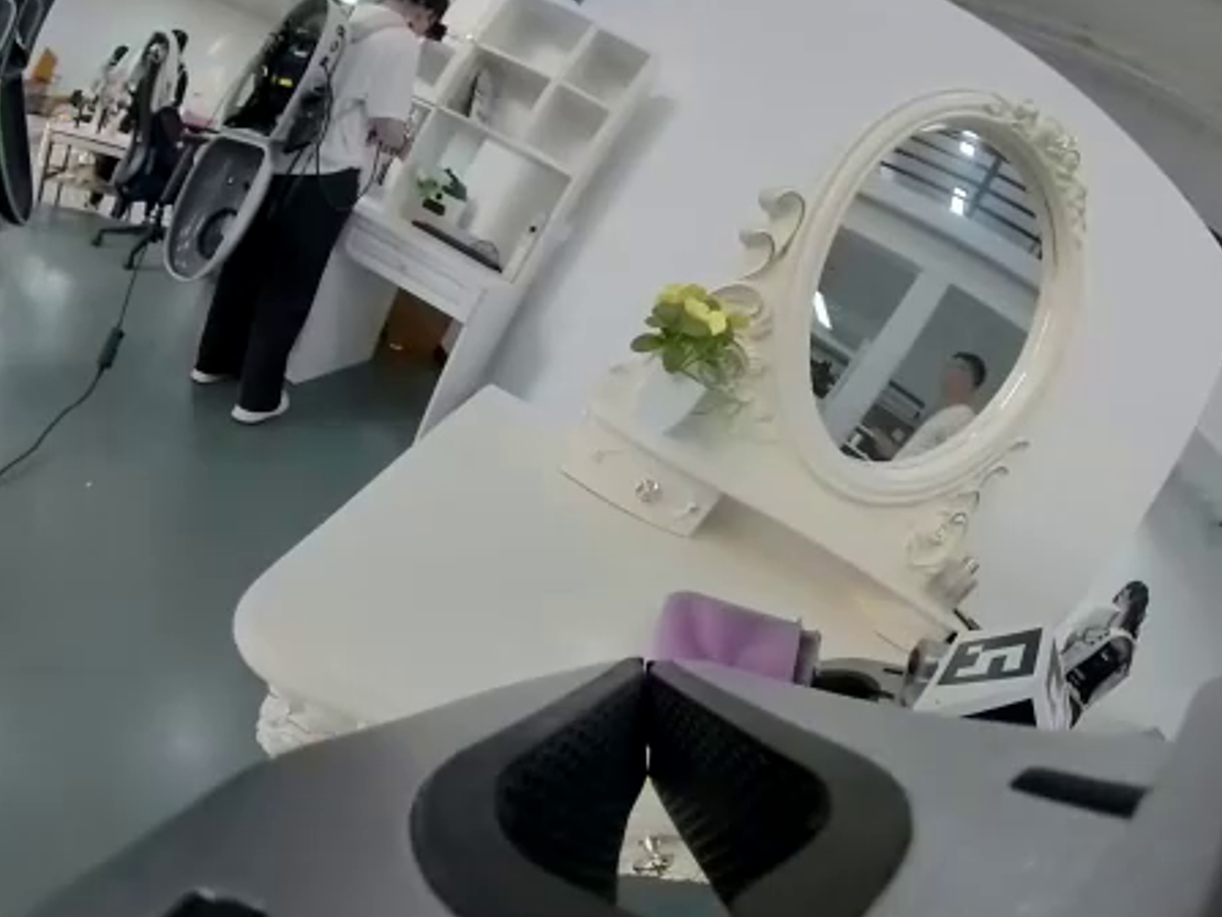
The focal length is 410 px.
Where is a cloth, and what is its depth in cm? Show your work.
Location: (729, 637)
Edge pixels: (654, 622), (805, 647)
Span in the image = sqrt((805 - 654)^2 + (647 - 622)^2) = 153 px
Real span: about 10.9 cm
Depth = focal length * real span / span in the image = 410 * 10.9 / 153 = 29.2 cm
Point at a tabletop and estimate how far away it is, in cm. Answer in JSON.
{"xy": [470, 566], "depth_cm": 25.8}
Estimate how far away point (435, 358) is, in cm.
239.0
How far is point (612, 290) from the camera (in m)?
1.641
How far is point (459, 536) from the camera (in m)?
0.277
